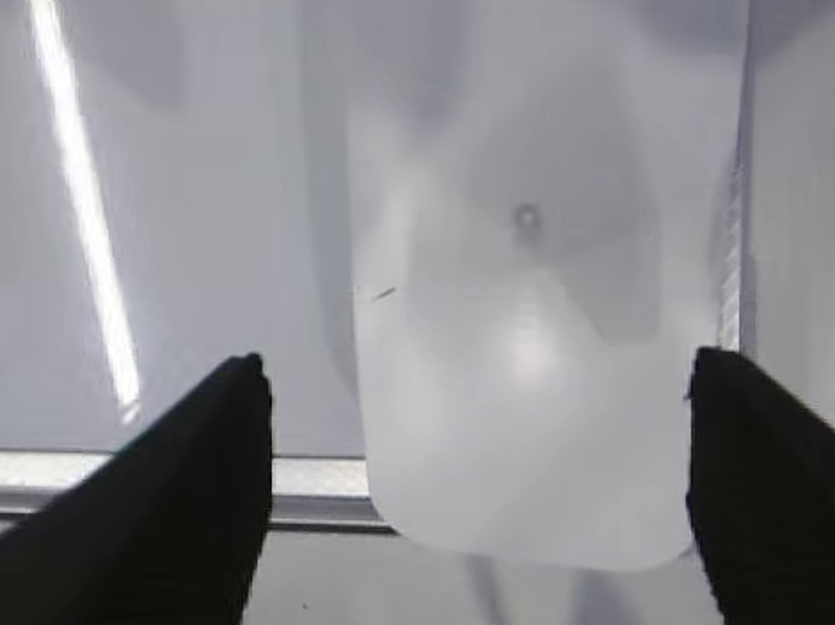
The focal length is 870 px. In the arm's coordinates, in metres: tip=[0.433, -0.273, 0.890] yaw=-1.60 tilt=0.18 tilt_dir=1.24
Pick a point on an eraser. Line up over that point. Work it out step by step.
Eraser: at (542, 187)
Spot straight below the gripper: (498, 322)
Offset right in the picture ≈ 0.006 m
Offset up in the picture ≈ 0.023 m
Picture right, in the arm's axes = (cos(yaw), sin(yaw)) = (cos(-1.60), sin(-1.60)) = (-0.029, -1.000)
Picture up, in the arm's axes = (-sin(yaw), cos(yaw)) = (1.000, -0.029)
Move = offset right × picture right + offset up × picture up = 0.006 × (-0.029, -1.000) + 0.023 × (1.000, -0.029) = (0.023, -0.007) m
Goal = tip + move = (0.433, -0.273) + (0.023, -0.007) = (0.456, -0.280) m
Distance to move = √(0.023² + (-0.007)²) = 0.024 m
Lined up already (within 0.02 m)? 0.024 ≥ 0.02, so no
